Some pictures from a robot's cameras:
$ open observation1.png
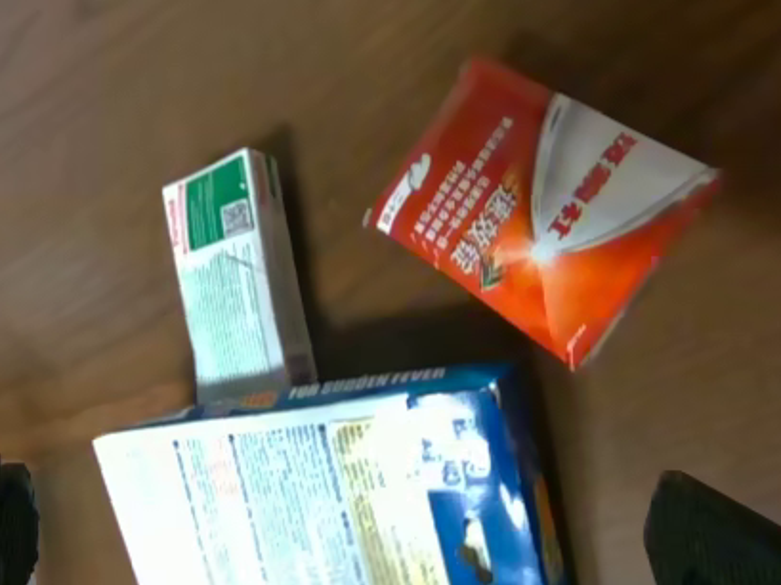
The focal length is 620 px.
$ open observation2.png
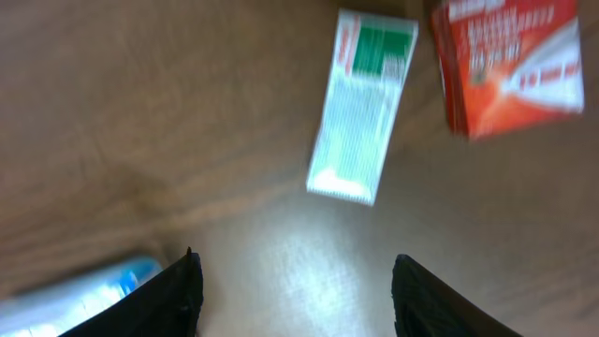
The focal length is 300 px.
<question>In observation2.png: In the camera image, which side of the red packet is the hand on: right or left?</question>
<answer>Left.</answer>
